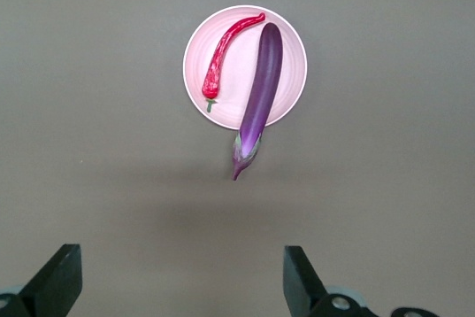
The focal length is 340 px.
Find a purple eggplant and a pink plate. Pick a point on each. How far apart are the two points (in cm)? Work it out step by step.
Purple eggplant: pixel (270, 52), depth ≈ 51.1 cm
Pink plate: pixel (239, 66), depth ≈ 56.3 cm
Gap in the image plane ≈ 4.3 cm
Depth gap = 56.3 - 51.1 = 5.2 cm
Total distance = √(gap in the image plane² + depth gap²) = √(4.3² + 5.2²) = 6.7 cm
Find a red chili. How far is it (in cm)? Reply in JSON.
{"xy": [211, 86], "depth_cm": 55.2}
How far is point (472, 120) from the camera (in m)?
0.56
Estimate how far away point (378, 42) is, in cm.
55.6
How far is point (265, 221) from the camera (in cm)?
58.6
